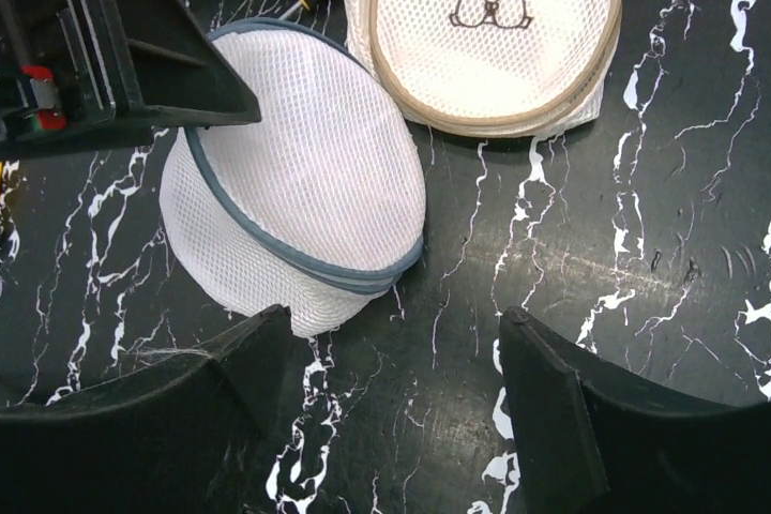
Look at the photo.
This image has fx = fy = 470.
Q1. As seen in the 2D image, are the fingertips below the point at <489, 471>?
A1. No

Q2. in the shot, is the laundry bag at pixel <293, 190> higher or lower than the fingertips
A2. Higher

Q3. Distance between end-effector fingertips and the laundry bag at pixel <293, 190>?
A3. Around 13.0 centimeters

